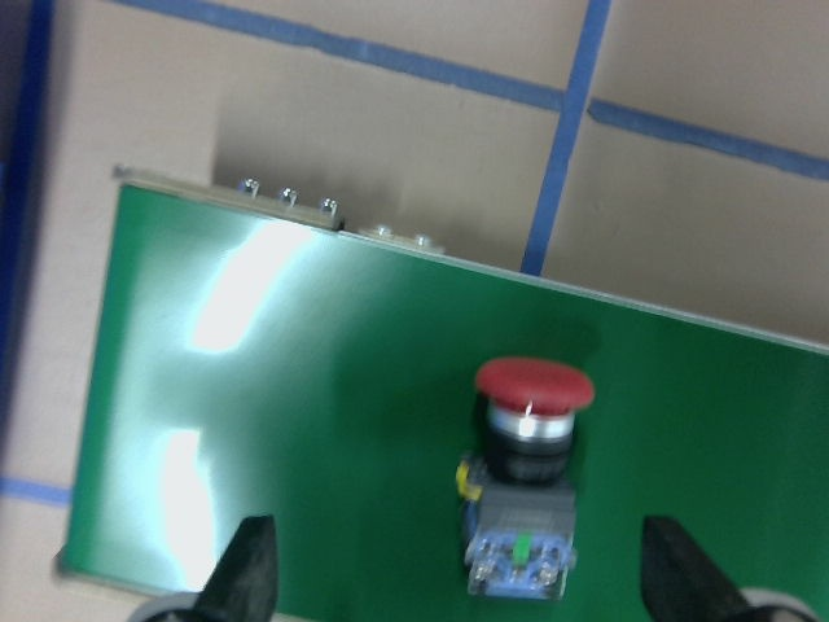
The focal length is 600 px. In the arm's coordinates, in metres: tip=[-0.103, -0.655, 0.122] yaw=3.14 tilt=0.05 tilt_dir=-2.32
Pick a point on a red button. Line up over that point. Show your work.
Red button: at (513, 381)
Spot straight below the gripper: (446, 452)
Offset right in the picture ≈ 0.024 m
Offset up in the picture ≈ 0.028 m
Picture right, in the arm's axes = (cos(yaw), sin(yaw)) = (cos(3.14), sin(3.14)) = (-1.000, 0.002)
Picture up, in the arm's axes = (-sin(yaw), cos(yaw)) = (-0.002, -1.000)
Move = offset right * picture right + offset up * picture up = 0.024 * (-1.000, 0.002) + 0.028 * (-0.002, -1.000) = (-0.024, -0.028) m
Goal = tip + move = (-0.103, -0.655) + (-0.024, -0.028) = (-0.127, -0.683) m
Distance to move = sqrt((-0.024)^2 + (-0.028)^2) = 0.037 m
Already lined up (within 0.02 m)? 0.037 >= 0.02, so no
